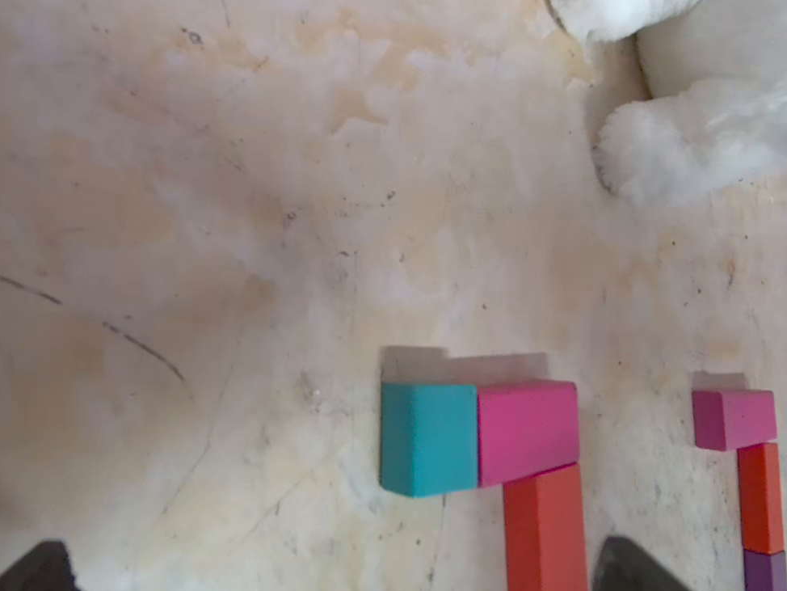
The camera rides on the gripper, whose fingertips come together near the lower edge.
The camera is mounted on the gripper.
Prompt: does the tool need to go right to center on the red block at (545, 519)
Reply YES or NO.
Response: YES

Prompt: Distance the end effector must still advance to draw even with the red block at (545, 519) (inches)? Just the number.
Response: 2.8

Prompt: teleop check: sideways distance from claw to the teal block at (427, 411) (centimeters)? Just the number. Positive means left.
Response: -3.0

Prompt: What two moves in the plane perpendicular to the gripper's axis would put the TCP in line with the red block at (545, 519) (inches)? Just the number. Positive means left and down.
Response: -3.0, 3.0

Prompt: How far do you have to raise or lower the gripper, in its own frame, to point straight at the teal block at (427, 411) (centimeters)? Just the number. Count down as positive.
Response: 2.3

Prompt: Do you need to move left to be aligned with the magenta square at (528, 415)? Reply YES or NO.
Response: NO

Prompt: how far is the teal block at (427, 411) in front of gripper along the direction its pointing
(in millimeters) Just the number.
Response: 63

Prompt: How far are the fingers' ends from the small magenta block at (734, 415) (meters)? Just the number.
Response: 0.311

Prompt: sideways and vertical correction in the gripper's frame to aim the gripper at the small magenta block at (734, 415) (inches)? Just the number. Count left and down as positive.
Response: -9.0, 4.8

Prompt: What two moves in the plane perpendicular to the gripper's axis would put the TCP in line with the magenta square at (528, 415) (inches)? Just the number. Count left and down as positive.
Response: -2.8, 1.7

